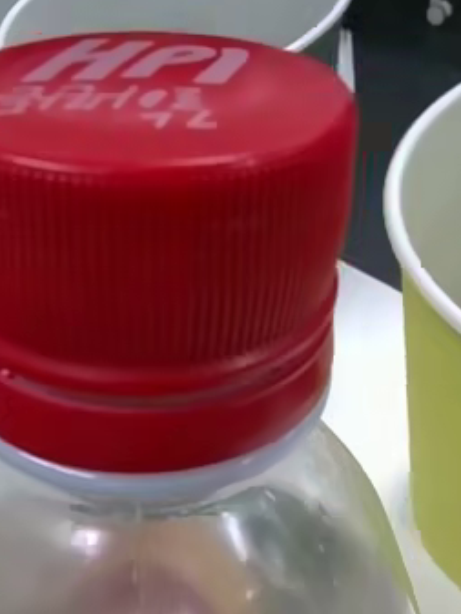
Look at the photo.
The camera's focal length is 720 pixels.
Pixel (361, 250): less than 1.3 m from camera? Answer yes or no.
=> No.
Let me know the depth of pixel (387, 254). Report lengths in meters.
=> 1.64
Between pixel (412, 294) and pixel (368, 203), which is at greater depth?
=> pixel (368, 203)
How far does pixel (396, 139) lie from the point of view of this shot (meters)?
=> 1.94
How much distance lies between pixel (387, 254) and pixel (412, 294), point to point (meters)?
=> 1.40
